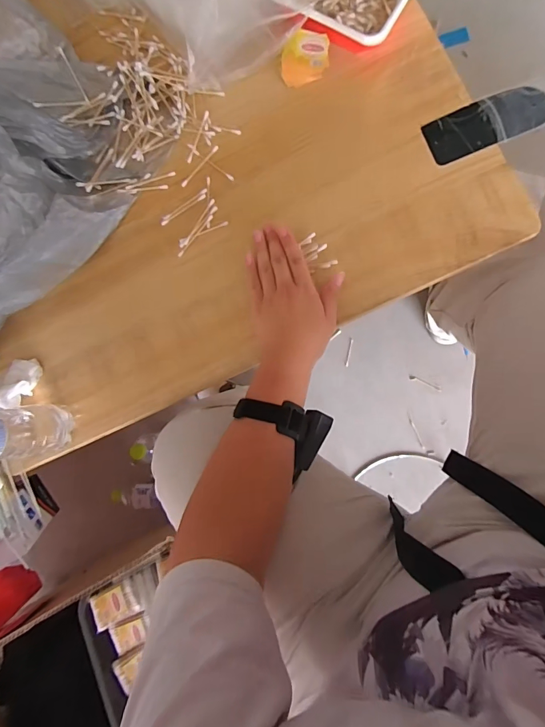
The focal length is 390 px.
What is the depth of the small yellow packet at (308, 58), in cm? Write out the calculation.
Opposite edges: (301, 29), (301, 87)
Actual size ≈ 7.6 cm
Size in pixels = 87 - 29 = 58 px
Depth = focal length × actual size / size in pixels = 390 × 7.6 / 58 = 51.1 cm
